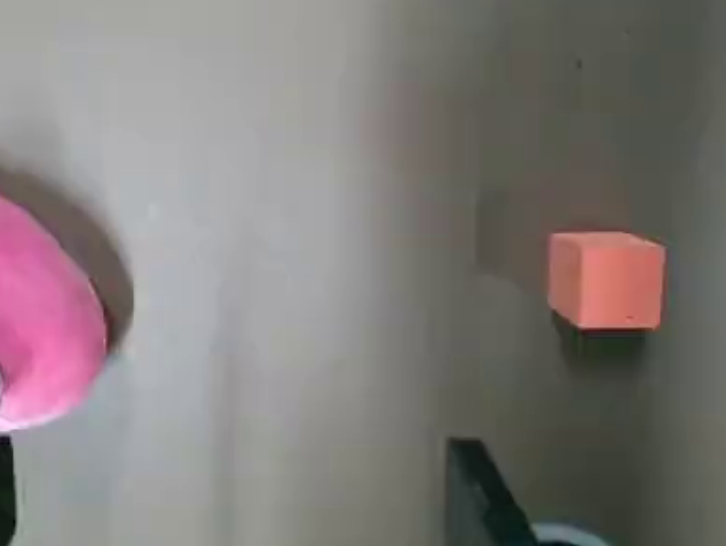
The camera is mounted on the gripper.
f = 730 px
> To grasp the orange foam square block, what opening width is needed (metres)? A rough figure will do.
0.08
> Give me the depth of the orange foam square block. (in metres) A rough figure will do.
0.52
